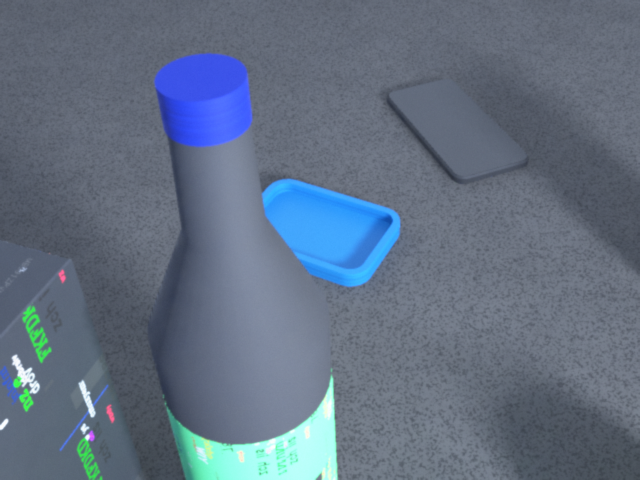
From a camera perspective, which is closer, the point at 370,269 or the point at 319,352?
the point at 319,352

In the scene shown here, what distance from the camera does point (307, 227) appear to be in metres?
0.661

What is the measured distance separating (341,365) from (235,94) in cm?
33.0

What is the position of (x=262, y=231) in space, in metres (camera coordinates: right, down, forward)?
(-0.021, -0.003, 0.301)

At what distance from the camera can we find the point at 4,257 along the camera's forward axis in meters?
0.362

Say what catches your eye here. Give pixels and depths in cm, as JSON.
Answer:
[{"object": "phone", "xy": [457, 131], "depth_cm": 74.5}, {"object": "bottle", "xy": [235, 299], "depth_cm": 30.0}]

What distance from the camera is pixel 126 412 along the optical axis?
535 mm

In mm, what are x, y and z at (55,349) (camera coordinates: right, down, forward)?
(-118, 49, 364)

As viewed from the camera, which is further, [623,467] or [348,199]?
[348,199]

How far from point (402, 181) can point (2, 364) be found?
17.24 inches

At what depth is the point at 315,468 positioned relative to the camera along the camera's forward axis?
37.2cm

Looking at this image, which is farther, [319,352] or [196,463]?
[196,463]

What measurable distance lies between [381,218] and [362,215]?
0.66 inches

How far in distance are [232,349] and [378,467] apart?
0.736 ft

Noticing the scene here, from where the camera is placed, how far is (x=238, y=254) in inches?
11.63

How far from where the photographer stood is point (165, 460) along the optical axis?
1.660 feet

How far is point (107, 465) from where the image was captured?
1.417 ft

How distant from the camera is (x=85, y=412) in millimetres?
399
